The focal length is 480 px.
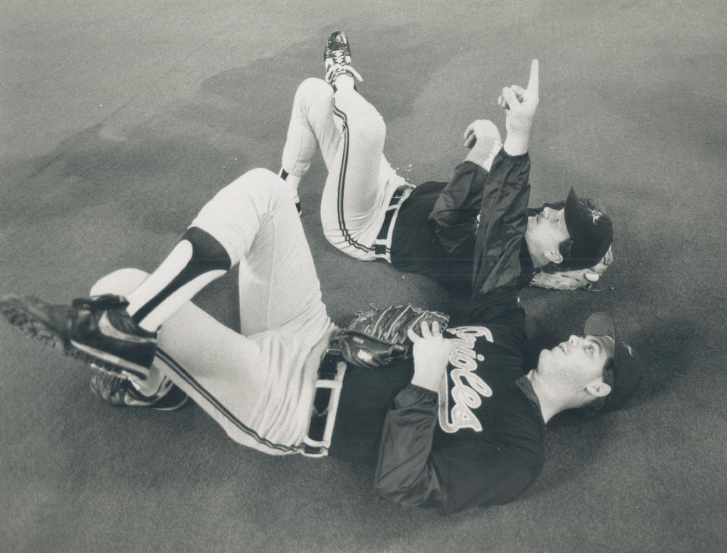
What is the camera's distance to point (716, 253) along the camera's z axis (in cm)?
216

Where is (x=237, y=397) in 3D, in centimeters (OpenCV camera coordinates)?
(-34, 33, 132)

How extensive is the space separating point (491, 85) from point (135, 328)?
8.46 ft

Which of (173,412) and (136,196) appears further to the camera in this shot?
(136,196)

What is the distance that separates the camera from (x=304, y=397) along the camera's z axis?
4.46 ft

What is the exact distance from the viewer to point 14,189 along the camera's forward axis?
7.45 ft

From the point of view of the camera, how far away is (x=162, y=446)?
164 centimetres

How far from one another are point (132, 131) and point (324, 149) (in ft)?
4.11

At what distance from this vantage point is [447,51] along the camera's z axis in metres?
3.19

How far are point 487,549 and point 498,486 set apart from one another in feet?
1.32

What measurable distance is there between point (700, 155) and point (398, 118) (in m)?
1.60

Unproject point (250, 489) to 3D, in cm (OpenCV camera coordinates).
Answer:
(-37, 70, 159)

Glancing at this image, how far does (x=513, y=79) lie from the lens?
2973 millimetres

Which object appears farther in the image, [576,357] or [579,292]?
[579,292]

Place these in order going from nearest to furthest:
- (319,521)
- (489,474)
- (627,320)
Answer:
(489,474), (319,521), (627,320)

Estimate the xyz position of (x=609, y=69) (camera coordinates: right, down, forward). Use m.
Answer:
(1.55, -1.30, 3.03)

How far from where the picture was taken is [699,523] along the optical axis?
1.56 metres

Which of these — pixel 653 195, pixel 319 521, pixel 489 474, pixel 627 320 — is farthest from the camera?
pixel 653 195

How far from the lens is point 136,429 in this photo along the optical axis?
166 centimetres

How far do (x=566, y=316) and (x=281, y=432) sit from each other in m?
1.30

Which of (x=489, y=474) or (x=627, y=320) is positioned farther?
(x=627, y=320)

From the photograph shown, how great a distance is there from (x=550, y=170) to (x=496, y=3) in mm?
1865

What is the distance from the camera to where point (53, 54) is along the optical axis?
3.10 m
